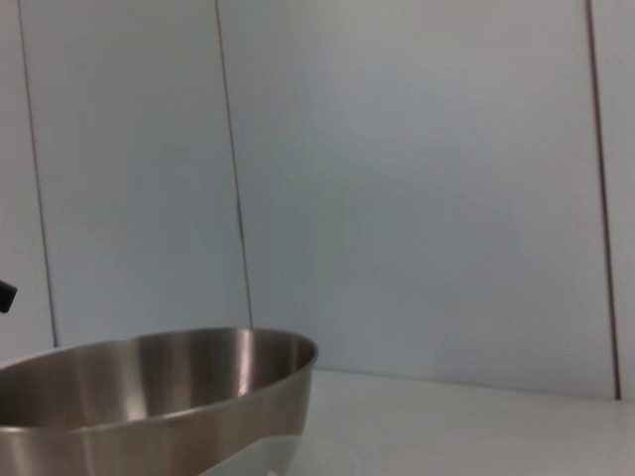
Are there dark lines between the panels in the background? Yes, there are.
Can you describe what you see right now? I see a shiny metal bowl on a white surface, with a pale clear object in front of it and white panels with dark seams behind.
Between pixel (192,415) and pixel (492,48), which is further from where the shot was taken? Farther: pixel (492,48)
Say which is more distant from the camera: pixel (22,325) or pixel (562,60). I think pixel (22,325).
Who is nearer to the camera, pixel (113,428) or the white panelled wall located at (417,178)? Pixel (113,428), by the look of it.
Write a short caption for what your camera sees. A metal bowl on a white surface in front of pale panels.
